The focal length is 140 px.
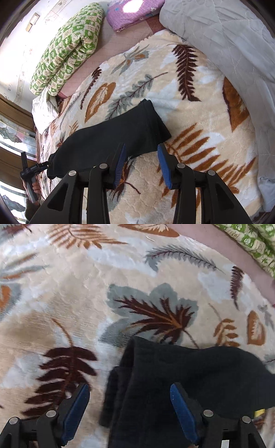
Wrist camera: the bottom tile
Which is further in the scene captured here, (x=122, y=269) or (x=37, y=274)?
(x=122, y=269)

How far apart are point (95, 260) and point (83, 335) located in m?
0.124

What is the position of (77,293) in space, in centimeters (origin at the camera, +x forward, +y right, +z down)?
(16.7, -7.7, -5.6)

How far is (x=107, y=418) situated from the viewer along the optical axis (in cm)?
13.1

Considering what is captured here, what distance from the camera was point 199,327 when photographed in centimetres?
22.1

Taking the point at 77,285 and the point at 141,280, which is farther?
the point at 141,280

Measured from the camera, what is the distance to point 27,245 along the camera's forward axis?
16.4 cm

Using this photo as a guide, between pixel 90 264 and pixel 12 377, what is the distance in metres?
0.186

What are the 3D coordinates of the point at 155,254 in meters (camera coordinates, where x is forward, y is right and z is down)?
(0.243, 0.037, -0.159)

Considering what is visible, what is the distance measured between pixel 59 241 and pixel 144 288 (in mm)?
182

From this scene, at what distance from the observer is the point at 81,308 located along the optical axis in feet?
0.536

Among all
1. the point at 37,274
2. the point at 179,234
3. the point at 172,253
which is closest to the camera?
the point at 37,274

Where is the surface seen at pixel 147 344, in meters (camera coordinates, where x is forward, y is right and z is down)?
(0.151, 0.011, 0.009)

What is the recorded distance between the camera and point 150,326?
0.624ft

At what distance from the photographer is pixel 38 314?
140mm

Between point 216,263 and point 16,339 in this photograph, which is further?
point 216,263

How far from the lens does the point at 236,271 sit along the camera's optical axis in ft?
1.177

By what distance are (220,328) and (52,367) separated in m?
0.275

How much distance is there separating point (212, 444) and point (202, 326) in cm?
20.4

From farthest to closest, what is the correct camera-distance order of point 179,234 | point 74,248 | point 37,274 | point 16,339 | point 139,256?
point 179,234 → point 139,256 → point 74,248 → point 37,274 → point 16,339

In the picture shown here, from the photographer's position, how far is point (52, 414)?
6.3 cm

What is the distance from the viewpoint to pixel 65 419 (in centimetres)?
6.3

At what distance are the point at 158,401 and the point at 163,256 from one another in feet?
0.828
